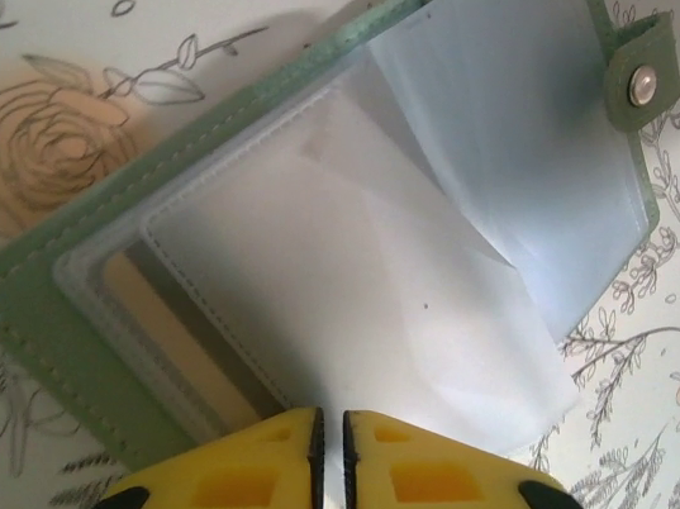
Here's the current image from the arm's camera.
### Roughly how much farther back than pixel x=232, y=182 is pixel x=465, y=288?
32mm.

### Estimate how far from the lens the tan card located at x=175, y=339 is.
86mm.

### Which object has the greater depth, pixel x=579, y=481 or pixel x=12, y=441?
Pixel x=579, y=481.

